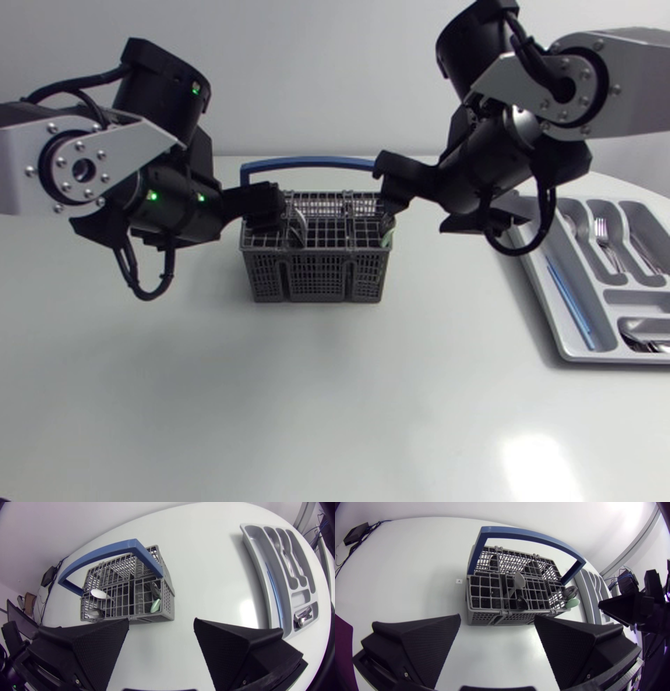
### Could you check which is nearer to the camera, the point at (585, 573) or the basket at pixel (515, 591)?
The basket at pixel (515, 591).

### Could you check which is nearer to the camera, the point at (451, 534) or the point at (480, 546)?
The point at (480, 546).

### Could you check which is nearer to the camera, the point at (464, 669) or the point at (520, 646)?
The point at (464, 669).

